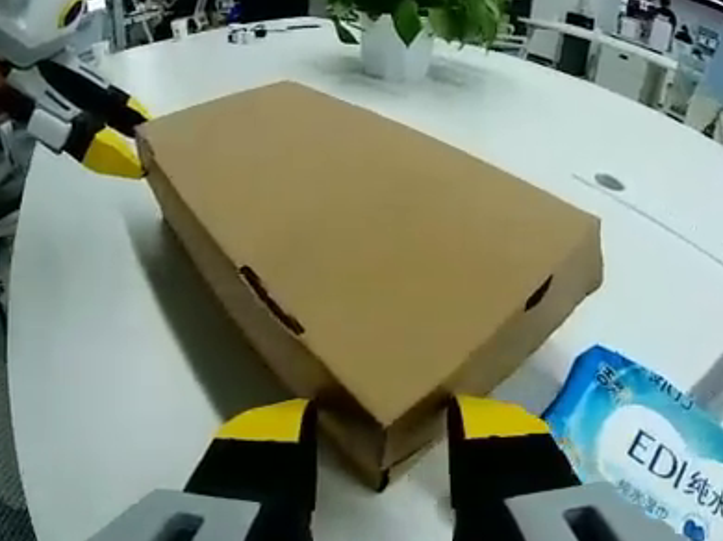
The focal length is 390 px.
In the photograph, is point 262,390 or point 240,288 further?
point 262,390

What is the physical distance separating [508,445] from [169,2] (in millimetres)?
6048

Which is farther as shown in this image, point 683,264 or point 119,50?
point 119,50

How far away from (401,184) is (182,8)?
5.766m

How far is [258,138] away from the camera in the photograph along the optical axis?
0.226 metres

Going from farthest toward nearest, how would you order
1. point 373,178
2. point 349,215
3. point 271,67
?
point 271,67, point 373,178, point 349,215

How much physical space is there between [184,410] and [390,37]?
639 millimetres

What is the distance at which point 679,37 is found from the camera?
3184 mm

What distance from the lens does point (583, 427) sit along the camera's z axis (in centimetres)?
14.8

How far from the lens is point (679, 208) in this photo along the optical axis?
35.5 centimetres

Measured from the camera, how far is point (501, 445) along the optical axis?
0.084 meters

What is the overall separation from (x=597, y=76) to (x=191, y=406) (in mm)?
3273

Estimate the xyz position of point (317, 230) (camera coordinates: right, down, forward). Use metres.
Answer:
(-0.018, -0.016, 0.156)

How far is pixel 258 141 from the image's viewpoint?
0.221m

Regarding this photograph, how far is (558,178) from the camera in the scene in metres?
0.390

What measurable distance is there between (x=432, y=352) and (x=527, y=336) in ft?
0.168

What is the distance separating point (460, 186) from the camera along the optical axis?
7.18 inches

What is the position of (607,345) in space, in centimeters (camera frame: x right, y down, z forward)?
(16.3, 5.5, 22.2)

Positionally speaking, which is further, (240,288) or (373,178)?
(373,178)

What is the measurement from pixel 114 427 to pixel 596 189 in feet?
1.577

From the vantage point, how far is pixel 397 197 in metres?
0.175

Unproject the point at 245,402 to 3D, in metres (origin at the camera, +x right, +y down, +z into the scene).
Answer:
(-0.063, 0.072, 0.197)

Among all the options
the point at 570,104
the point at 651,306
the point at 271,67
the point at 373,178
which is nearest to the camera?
the point at 373,178
